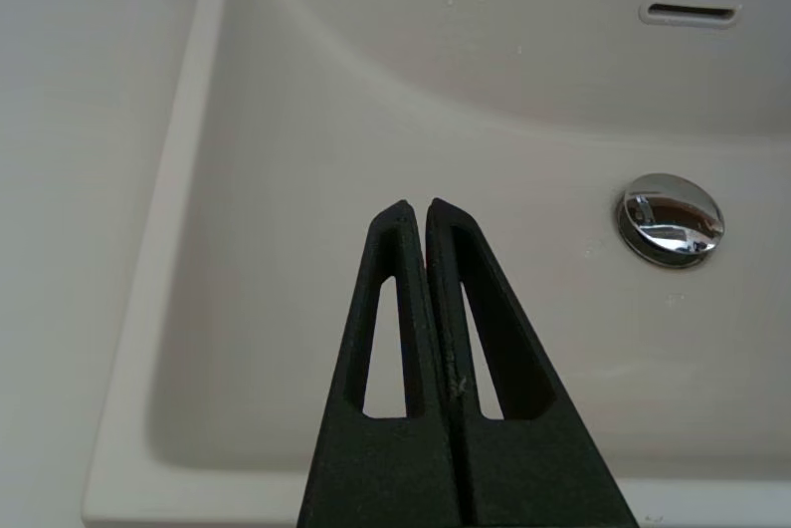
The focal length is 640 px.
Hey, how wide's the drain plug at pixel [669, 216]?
68mm
